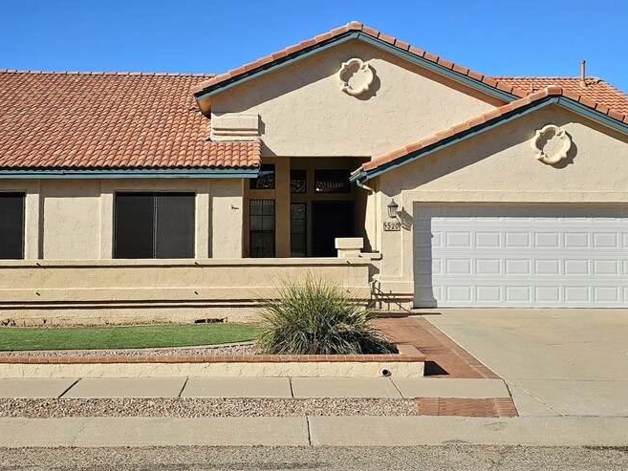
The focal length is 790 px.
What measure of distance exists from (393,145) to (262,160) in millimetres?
3490

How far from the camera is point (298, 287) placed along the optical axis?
14531mm

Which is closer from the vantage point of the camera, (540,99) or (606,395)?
(606,395)

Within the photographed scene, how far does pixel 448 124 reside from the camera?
20.0 m

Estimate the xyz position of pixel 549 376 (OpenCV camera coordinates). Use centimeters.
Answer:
(330, 198, 1122)

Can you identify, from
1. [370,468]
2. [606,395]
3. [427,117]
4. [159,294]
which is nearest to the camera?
[370,468]

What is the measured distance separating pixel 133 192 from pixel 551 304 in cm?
985

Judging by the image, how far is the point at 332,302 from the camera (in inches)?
484

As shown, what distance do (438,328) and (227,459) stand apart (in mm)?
8365

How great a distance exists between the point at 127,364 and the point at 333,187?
12585 mm

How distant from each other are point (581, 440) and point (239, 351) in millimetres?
5521

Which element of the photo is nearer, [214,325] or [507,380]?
[507,380]

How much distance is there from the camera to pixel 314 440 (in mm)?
8171

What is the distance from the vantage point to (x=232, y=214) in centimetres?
1823

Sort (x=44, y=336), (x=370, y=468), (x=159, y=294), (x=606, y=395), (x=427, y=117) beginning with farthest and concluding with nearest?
1. (x=427, y=117)
2. (x=159, y=294)
3. (x=44, y=336)
4. (x=606, y=395)
5. (x=370, y=468)

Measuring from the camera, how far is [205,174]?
17.9m

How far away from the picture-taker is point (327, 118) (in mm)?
19758

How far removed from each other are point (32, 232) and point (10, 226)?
0.58 meters

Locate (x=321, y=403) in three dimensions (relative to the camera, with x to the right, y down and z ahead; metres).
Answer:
(0.09, 2.01, 9.51)

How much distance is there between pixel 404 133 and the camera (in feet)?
65.1

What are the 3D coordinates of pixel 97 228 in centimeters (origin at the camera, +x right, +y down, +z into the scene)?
(-500, -16, 1807)

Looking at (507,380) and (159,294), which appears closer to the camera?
(507,380)

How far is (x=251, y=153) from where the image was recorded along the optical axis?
18.6 meters
